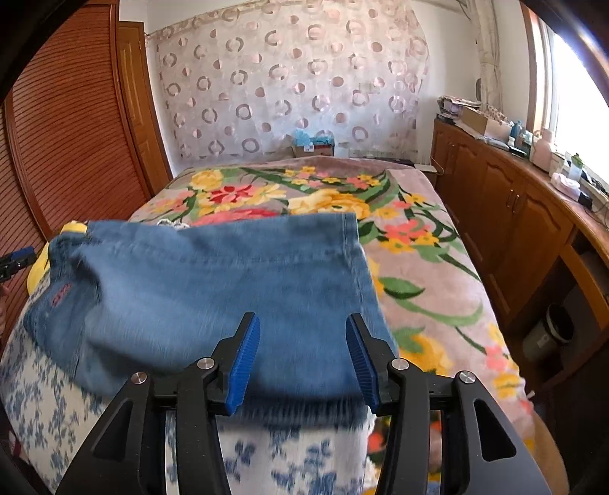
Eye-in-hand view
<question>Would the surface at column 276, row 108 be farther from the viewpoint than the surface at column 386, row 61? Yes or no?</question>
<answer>Yes.</answer>
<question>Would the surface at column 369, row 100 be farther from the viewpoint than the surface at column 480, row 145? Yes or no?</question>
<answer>Yes.</answer>
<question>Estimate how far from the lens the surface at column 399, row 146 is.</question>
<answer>1.78 meters.</answer>
